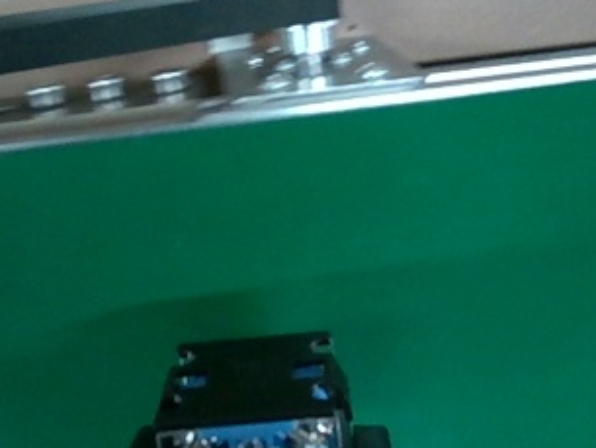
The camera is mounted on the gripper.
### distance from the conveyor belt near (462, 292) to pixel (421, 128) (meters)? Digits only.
0.05

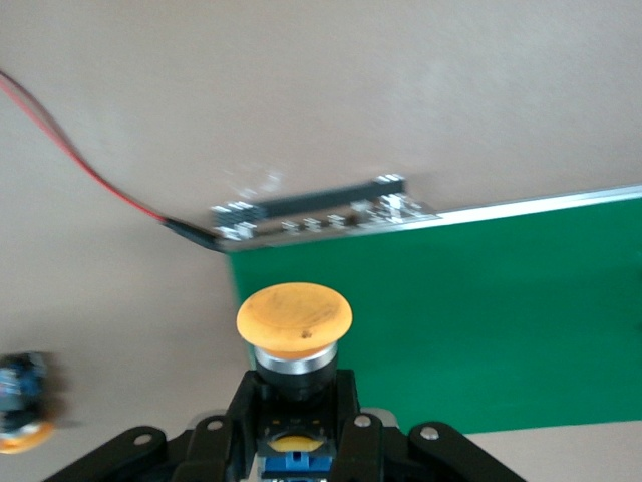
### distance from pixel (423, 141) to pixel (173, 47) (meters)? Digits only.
0.19

